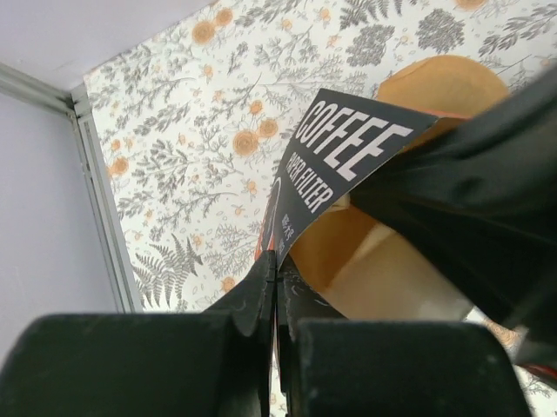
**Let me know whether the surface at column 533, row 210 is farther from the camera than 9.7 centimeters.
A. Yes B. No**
B

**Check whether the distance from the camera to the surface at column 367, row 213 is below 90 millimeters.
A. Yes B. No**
B

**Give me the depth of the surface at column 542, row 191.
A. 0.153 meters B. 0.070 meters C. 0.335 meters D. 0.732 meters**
B

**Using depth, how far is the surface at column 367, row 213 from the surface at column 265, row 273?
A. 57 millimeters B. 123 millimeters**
A

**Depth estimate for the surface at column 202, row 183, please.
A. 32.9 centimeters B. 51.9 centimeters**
B

